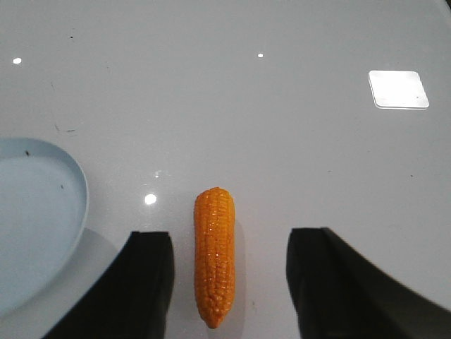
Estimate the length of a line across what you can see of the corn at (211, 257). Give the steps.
Real size ~ 3.7 cm
Edge pixels: (195, 257), (234, 257)
Size in the image = 234 - 195 = 39 px
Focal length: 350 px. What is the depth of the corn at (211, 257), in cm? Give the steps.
Distance = focal length * real size / size in the image = 350 * 3.7 / 39 = 33.2 cm
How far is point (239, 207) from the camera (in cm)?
40.5
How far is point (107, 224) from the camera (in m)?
0.395
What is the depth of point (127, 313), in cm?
7.8
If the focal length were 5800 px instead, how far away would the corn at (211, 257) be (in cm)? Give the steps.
Distance = focal length * real size / size in the image = 5800 * 3.7 / 39 = 550.3 cm
